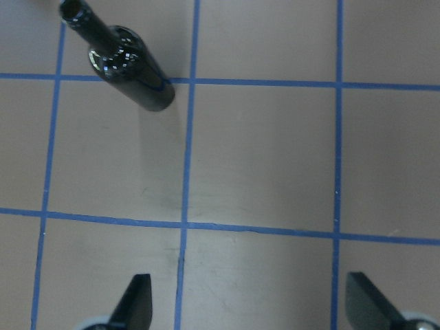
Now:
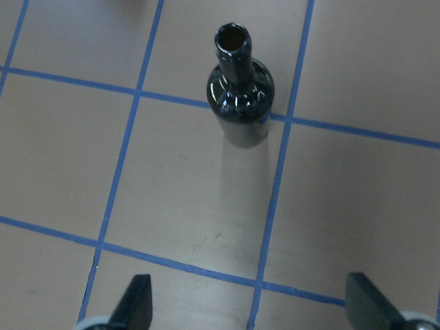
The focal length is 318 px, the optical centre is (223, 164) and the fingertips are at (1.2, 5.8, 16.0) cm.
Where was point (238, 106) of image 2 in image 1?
[117, 69]
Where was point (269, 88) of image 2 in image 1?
[140, 51]
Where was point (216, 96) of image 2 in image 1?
[97, 64]
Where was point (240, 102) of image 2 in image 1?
[118, 66]
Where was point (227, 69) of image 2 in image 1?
[84, 35]
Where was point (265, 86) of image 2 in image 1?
[136, 49]
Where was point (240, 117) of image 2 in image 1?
[124, 77]
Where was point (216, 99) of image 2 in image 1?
[98, 67]
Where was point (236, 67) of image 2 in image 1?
[89, 31]
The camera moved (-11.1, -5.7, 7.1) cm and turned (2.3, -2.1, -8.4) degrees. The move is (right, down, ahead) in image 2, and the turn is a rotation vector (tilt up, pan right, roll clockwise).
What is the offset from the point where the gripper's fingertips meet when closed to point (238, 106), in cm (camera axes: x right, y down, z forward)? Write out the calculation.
Match in image 1: (117, 69)
Lens distortion: small
With the camera's turn undone = (117, 69) rotated by (-2.3, 2.1, 8.4) degrees = (145, 70)
Shift in x = 145 - 238 = -93 px
Pixels from centre = 145 - 223 = -78 px
Depth = (focal length × move right - pixels from centre × move ahead) / shift = (318 × (-11.1) - (-78) × 7.1) / (-93) = (-3529.8 - (-553.8)) / (-93) = -2976 / (-93) = 32.0 cm
Right of the camera = (x - centre x) × depth / focal length = (238 - 223) × 32.0 / 318 = 1.5 cm
Down from the camera = (y - centre y) × depth / focal length = (106 - 164) × 32.0 / 318 = -5.8 cm
Offset = (right, down, depth) - fingertips = (1.5, -5.8, 32.0) - (1.2, 5.8, 16.0) = (0.3, -11.6, 16.0) cm
Between the fingers? no
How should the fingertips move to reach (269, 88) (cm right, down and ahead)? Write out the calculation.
Match in image 1: (140, 51)
Lens distortion: small
With the camera's turn undone = (140, 51) rotated by (-2.3, 2.1, 8.4) degrees = (169, 56)
Shift in x = 169 - 269 = -100 px
Pixels from centre = 169 - 223 = -54 px
Depth = (focal length × move right - pixels from centre × move ahead) / shift = (318 × (-11.1) - (-54) × 7.1) / (-100) = (-3529.8 - (-383.4)) / (-100) = -3146.4 / (-100) = 31.5 cm
Right of the camera = (x - centre x) × depth / focal length = (269 - 223) × 31.5 / 318 = 4.6 cm
Down from the camera = (y - centre y) × depth / focal length = (88 - 164) × 31.5 / 318 = -7.5 cm
Offset = (right, down, depth) - fingertips = (4.6, -7.5, 31.5) - (1.2, 5.8, 16.0) = (3.4, -13.3, 15.5) cm
Between the fingers? no
